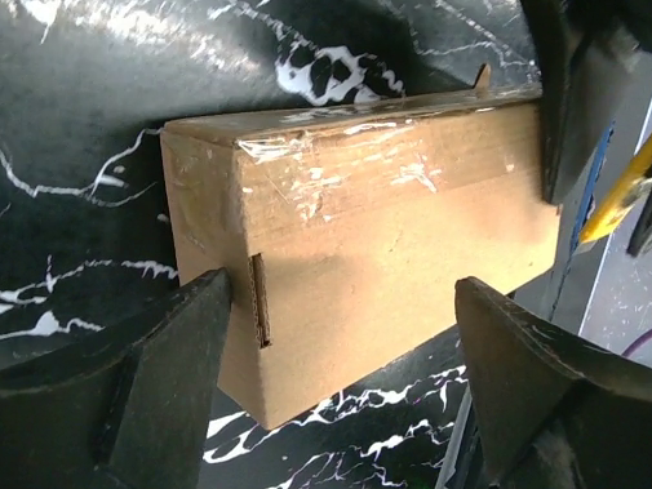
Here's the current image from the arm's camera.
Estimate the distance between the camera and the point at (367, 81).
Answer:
From where the picture was taken, the point at (367, 81) is about 22 centimetres away.
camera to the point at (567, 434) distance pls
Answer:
The scene depth at the point at (567, 434) is 8 centimetres.
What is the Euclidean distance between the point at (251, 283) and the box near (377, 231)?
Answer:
The segment joining the point at (251, 283) and the box near (377, 231) has a length of 5 centimetres.
